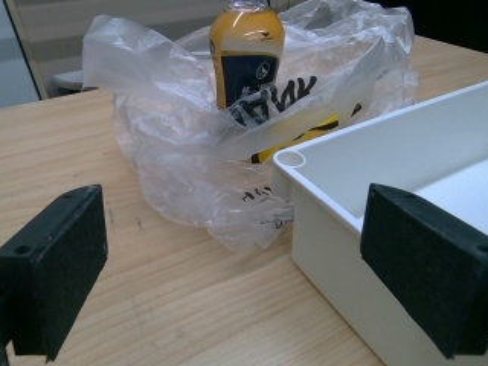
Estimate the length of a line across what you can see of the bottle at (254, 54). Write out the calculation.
Physical size ≈ 5.3 cm
Edge pixels: (212, 54), (281, 54)
Apparent size = 281 - 212 = 69 px
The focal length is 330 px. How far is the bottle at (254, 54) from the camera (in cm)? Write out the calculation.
Depth = focal length * physical size / apparent size = 330 * 5.3 / 69 = 25.3 cm
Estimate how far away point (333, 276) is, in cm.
19.0
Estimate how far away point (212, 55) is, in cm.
26.6
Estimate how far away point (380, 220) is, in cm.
8.9
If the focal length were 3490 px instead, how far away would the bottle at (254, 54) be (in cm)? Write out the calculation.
Depth = focal length * physical size / apparent size = 3490 * 5.3 / 69 = 268.1 cm
